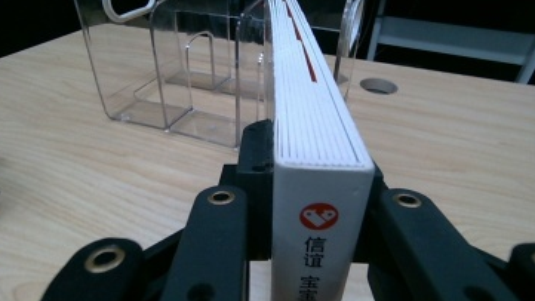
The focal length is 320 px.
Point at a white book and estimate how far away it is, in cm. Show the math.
Position in the image: (323, 162)
Edges: (274, 153), (366, 151)
Size in the image = √((366 − 274)² + (153 − 151)²) = 92 px
Real size ≈ 2.0 cm
Depth = focal length × real size ÷ size in the image = 320 × 2.0 ÷ 92 = 7.0 cm
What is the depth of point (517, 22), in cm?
149.7
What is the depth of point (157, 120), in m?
0.347
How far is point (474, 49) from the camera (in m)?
1.601
